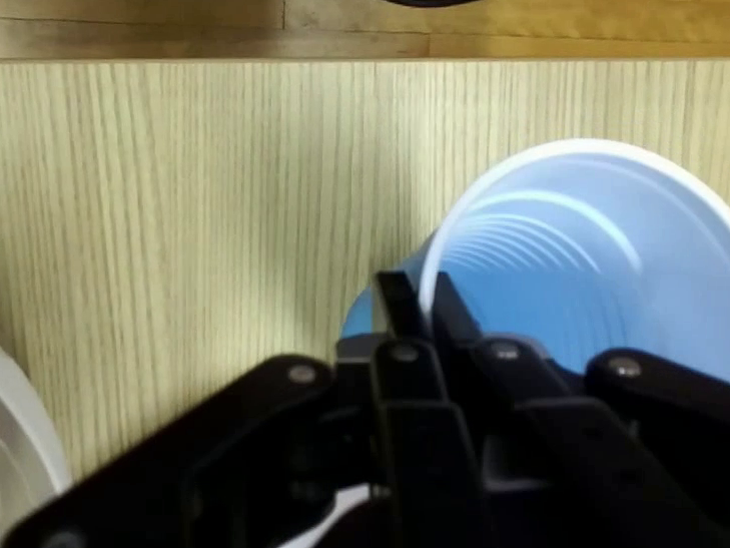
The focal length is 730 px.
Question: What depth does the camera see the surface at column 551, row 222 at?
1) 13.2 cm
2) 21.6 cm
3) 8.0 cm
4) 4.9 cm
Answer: 2

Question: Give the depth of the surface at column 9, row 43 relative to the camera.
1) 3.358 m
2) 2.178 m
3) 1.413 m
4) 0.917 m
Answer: 4

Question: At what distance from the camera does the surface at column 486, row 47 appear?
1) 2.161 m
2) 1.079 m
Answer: 2

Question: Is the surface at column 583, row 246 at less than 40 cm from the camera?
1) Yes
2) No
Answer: 1

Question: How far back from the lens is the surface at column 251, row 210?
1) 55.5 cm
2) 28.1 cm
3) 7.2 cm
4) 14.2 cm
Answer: 2

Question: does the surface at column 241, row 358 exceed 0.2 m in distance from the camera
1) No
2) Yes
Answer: 2

